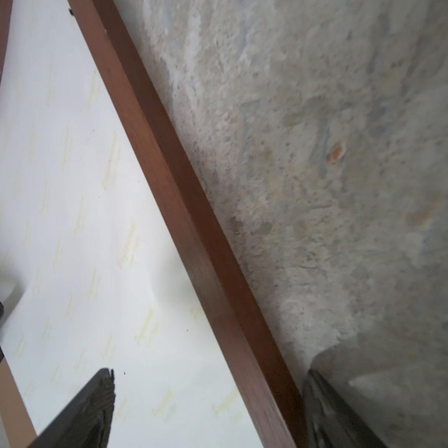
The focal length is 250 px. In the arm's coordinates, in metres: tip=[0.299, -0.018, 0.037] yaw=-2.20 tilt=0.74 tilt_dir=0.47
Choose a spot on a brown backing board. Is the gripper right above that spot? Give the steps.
Brown backing board: pixel (112, 56)
Where the gripper would land: (230, 364)
Error right in the image: about -0.067 m
Error up in the image: about 0.129 m
Image right, in the arm's axes = (cos(yaw), sin(yaw)) = (cos(-2.20), sin(-2.20)) = (-0.589, -0.808)
Image up, in the arm's axes = (-sin(yaw), cos(yaw)) = (0.808, -0.589)
Move = error right * image right + error up * image up = -0.067 * (-0.589, -0.808) + 0.129 * (0.808, -0.589) = (0.144, -0.022) m
New position = tip + move = (0.299, -0.018) + (0.144, -0.022) = (0.443, -0.040) m
Distance to move = sqrt(0.144^2 + (-0.022)^2) = 0.146 m
Lined up (within 0.02 m)? 0.146 >= 0.02, so no
